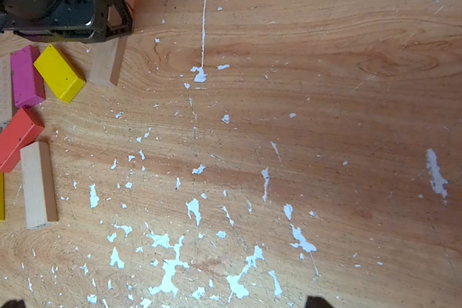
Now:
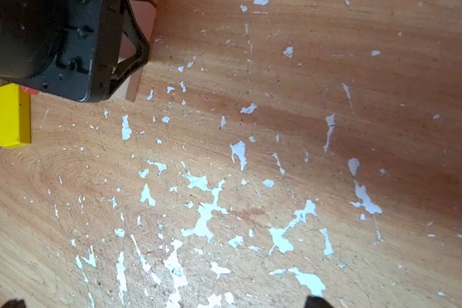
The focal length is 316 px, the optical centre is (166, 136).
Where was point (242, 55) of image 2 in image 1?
[188, 124]
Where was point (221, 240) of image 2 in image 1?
[185, 294]
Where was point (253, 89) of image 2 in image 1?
[201, 152]
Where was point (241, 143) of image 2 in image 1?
[194, 201]
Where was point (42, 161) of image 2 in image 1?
[15, 236]
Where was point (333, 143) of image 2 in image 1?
[270, 193]
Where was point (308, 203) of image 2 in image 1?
[256, 248]
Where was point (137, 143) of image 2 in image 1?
[105, 210]
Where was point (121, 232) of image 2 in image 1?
[93, 298]
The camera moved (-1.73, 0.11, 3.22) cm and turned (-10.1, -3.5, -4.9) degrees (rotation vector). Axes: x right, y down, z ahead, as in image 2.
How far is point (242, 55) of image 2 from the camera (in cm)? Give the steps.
Same point in image 1: (188, 124)
Lens distortion: small, but non-square pixels can throw off triangulation
Depth by eye ≈ 23.2 cm
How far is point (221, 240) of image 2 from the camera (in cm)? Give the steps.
Same point in image 1: (185, 294)
Lens distortion: small, but non-square pixels can throw off triangulation
Depth by eye ≈ 22.5 cm
